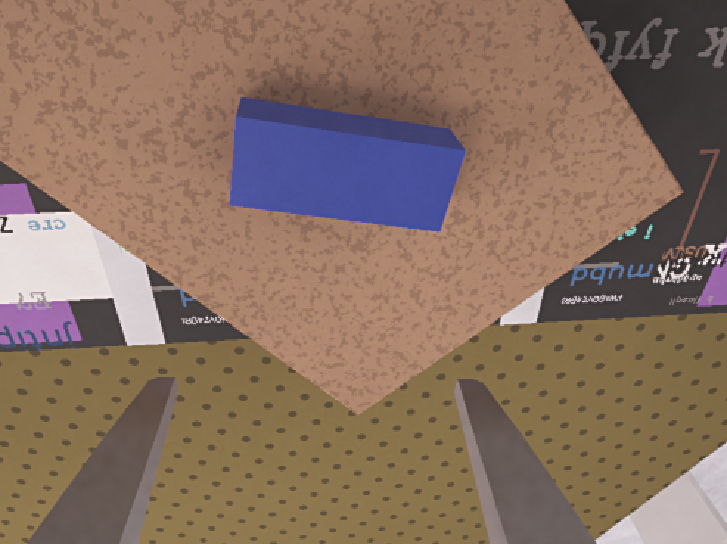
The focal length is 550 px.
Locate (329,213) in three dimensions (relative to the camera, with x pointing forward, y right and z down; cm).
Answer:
(16.4, -1.0, -1.7)

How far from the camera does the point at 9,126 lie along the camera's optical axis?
15.8cm

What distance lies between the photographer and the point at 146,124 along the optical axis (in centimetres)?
16.2

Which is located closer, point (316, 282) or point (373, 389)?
point (316, 282)

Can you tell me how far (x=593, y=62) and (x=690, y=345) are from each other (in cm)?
21.6

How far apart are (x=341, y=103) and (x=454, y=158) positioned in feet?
0.123

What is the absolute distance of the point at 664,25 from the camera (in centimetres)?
22.0

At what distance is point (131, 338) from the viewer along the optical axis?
0.274m

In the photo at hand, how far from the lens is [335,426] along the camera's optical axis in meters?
0.327

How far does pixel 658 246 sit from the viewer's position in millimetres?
277

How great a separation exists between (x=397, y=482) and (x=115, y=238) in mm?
257

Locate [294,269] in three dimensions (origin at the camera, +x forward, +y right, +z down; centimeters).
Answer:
(19.5, -2.5, -0.1)

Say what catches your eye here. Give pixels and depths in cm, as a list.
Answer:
- box [329,28]: 15.4 cm
- block [342,165]: 15.6 cm

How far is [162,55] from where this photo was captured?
152mm

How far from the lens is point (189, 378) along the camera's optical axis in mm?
295

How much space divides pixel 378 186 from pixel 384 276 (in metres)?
0.048
